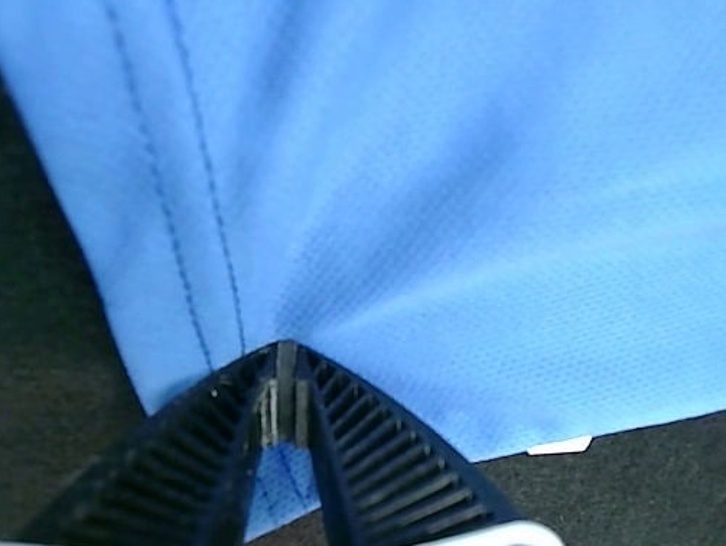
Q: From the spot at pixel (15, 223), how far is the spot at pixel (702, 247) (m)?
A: 0.140 metres.
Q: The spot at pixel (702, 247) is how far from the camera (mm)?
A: 146 millimetres.
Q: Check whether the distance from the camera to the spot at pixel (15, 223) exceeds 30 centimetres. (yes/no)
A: No.
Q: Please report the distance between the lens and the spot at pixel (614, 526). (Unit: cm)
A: 20.5 centimetres.
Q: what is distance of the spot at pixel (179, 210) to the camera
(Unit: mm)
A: 116 millimetres.
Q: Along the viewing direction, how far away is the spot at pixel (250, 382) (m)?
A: 0.118 metres.
